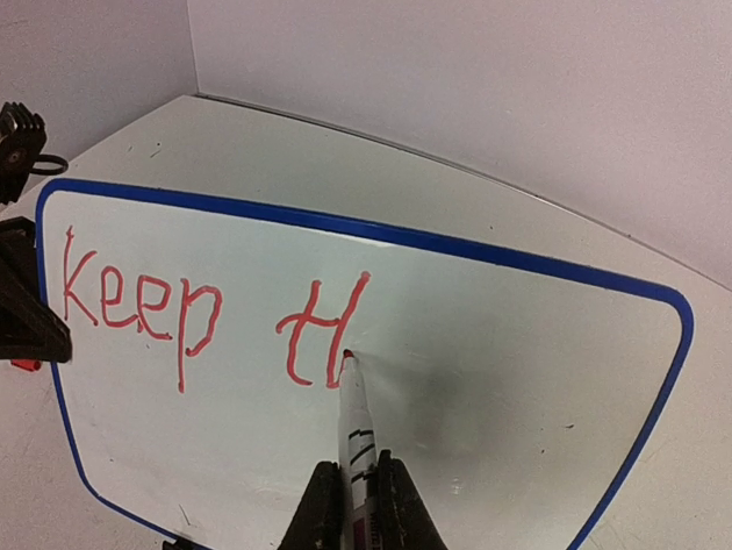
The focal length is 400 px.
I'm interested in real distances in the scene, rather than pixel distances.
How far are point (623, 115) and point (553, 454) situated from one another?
0.445 meters

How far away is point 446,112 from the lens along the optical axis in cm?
53.2

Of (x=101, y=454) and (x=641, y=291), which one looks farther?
(x=101, y=454)

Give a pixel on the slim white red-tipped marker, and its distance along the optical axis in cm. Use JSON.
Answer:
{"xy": [353, 409], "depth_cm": 11.3}

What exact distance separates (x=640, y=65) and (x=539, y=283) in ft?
1.389

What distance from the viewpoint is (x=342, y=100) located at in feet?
1.994

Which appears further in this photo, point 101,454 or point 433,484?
point 101,454

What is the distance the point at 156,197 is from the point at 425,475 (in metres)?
0.157

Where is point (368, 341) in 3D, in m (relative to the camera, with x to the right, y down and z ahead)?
(0.001, 0.023, 0.140)

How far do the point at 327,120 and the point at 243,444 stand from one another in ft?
1.940

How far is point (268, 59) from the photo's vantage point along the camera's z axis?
617mm

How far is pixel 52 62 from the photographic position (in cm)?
43.0

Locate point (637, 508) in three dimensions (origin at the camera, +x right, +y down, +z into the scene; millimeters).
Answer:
(220, 187, 233)

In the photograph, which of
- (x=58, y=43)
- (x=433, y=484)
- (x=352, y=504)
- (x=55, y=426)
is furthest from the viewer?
(x=58, y=43)

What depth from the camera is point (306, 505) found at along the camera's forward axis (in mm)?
70

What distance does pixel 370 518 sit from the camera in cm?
7.1

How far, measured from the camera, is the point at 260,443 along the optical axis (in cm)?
16.1

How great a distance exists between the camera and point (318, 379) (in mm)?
148
